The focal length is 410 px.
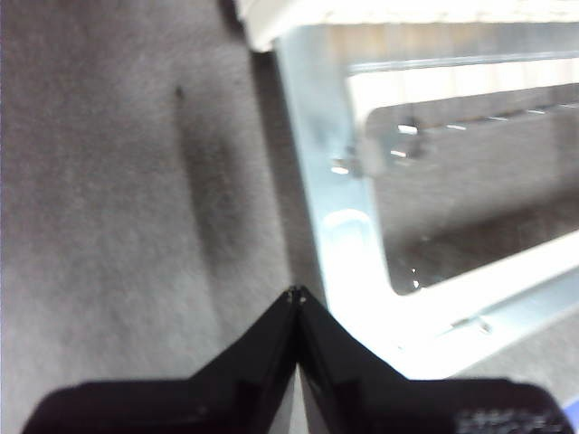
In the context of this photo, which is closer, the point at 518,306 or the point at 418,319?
the point at 418,319

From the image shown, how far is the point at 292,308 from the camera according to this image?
0.369ft

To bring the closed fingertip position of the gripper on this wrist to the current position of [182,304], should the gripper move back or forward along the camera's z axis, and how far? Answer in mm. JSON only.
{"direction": "forward", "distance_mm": 69}

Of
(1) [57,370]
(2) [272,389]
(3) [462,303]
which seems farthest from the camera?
(3) [462,303]

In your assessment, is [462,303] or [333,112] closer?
[333,112]

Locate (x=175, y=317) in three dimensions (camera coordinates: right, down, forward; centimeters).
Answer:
(-5.6, 4.7, 19.2)

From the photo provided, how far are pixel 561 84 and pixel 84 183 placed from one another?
31.7 cm

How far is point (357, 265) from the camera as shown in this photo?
7.02 inches

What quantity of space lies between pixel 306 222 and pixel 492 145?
14.7 centimetres

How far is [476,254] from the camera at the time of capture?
26.8 centimetres

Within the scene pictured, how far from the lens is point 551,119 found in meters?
0.300

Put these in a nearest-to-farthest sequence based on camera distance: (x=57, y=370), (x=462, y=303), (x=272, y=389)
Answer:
1. (x=272, y=389)
2. (x=57, y=370)
3. (x=462, y=303)

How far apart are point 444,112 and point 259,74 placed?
12.3cm

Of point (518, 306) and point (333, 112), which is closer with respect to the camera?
point (333, 112)

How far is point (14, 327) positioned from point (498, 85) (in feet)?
0.951

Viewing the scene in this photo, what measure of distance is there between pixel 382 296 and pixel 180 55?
144 mm

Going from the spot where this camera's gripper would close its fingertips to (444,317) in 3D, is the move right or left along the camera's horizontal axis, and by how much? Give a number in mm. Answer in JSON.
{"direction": "right", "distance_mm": 70}

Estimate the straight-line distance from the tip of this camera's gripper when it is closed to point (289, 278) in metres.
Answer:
0.092

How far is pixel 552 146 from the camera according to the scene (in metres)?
0.300

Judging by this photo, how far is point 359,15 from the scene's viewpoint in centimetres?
17.5

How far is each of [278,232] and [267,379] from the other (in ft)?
0.445

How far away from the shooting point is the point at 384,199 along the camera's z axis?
23.9 cm

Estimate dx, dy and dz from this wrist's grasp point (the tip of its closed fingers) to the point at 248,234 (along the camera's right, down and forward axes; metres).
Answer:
(-0.025, -0.021, 0.083)

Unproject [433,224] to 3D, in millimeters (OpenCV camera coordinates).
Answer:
(85, 4, 254)

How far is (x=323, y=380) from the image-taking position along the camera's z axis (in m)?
0.080

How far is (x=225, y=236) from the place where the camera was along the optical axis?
0.659ft

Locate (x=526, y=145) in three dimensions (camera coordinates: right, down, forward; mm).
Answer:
(161, -51, 289)
